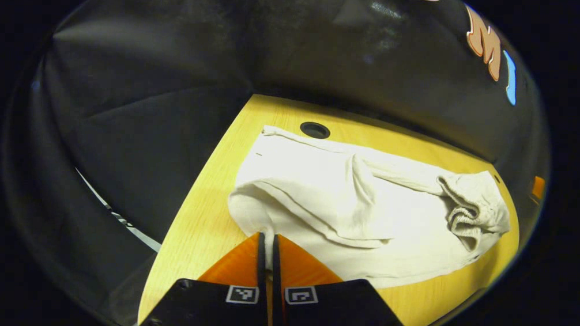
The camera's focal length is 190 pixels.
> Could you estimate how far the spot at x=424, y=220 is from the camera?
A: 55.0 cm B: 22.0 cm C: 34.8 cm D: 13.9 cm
D: 13.9 cm
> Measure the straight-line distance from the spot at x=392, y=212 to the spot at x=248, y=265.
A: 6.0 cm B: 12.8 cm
B: 12.8 cm
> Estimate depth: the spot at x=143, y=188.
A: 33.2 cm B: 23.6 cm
B: 23.6 cm
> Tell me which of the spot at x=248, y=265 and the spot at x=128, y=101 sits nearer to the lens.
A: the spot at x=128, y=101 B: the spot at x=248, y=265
B: the spot at x=248, y=265
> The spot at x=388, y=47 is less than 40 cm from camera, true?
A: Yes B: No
A: Yes
